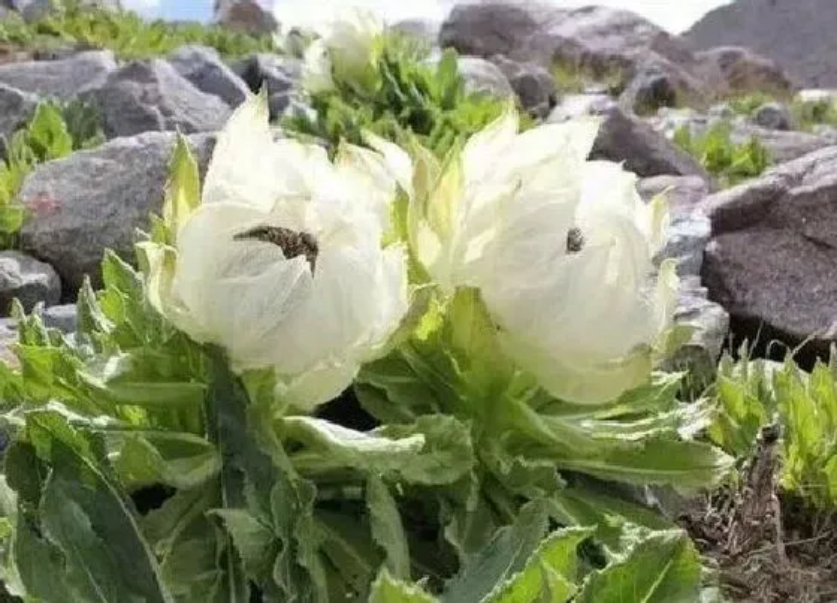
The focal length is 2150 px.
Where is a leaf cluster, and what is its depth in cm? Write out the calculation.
Location: (399, 102)
Opposite edges: (286, 117), (499, 100)
Span in the image = sqrt((499 - 286)^2 + (117 - 100)^2) = 214 px
Physical span ≈ 23.4 cm
Depth = focal length * physical span / span in the image = 2150 * 23.4 / 214 = 235.1 cm
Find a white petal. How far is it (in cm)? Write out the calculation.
Location: (244, 159)
Opposite edges: (236, 202), (254, 96)
Span in the image = sqrt((254 - 236)^2 + (202 - 96)^2) = 108 px
Physical span ≈ 5.1 cm
Depth = focal length * physical span / span in the image = 2150 * 5.1 / 108 = 101.5 cm
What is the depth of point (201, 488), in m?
1.05
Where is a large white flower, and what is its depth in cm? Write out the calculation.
Location: (287, 259)
Opposite edges: (251, 100), (320, 400)
Span in the image = sqrt((320 - 251)^2 + (400 - 100)^2) = 308 px
Physical span ≈ 14.3 cm
Depth = focal length * physical span / span in the image = 2150 * 14.3 / 308 = 99.8 cm
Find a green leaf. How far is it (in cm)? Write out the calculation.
Location: (383, 449)
Opposite edges: (283, 439), (473, 454)
Span in the image = sqrt((473 - 283)^2 + (454 - 439)^2) = 191 px
Physical span ≈ 9.2 cm
Depth = focal length * physical span / span in the image = 2150 * 9.2 / 191 = 103.6 cm
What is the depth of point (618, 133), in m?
2.94
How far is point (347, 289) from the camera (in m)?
1.00
